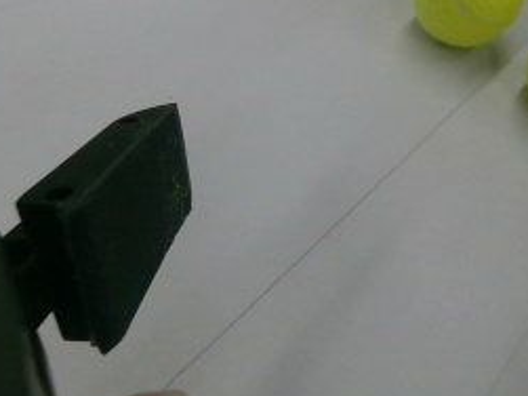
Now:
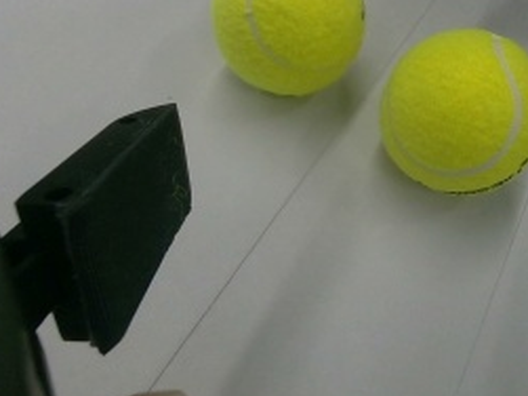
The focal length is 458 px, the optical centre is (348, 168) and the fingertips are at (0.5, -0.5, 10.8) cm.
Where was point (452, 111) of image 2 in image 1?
out of view
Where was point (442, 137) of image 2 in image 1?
out of view
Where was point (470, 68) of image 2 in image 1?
out of view
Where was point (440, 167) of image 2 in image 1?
out of view
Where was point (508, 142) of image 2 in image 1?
out of view
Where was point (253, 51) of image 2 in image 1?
[448, 2]
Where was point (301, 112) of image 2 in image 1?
[461, 62]
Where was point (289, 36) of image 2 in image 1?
out of view
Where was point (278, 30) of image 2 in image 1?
out of view
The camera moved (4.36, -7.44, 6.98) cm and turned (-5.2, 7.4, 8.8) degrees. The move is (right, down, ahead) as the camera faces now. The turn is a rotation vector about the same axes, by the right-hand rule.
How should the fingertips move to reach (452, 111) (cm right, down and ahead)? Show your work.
Match in image 1: out of view, so can't triangulate
Depth by eye ≈ 15.9 cm
Right of the camera = (x - centre x) × depth / focal length = (452 - 348) × 15.9 / 458 = 3.6 cm
Down from the camera = (y - centre y) × depth / focal length = (111 - 168) × 15.9 / 458 = -2.0 cm
Offset = (right, down, depth) - fingertips = (3.6, -2.0, 15.9) - (0.5, -0.5, 10.8) = (3.1, -1.5, 5.1) cm
Would the fingertips close on that exact spot? no
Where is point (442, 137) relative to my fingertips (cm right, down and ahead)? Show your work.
Match in image 1: out of view, so can't triangulate
Depth by eye ≈ 16.2 cm
Right of the camera = (x - centre x) × depth / focal length = (442 - 348) × 16.2 / 458 = 3.3 cm
Down from the camera = (y - centre y) × depth / focal length = (137 - 168) × 16.2 / 458 = -1.1 cm
Offset = (right, down, depth) - fingertips = (3.3, -1.1, 16.2) - (0.5, -0.5, 10.8) = (2.8, -0.6, 5.4) cm
Would the fingertips close on that exact spot? no
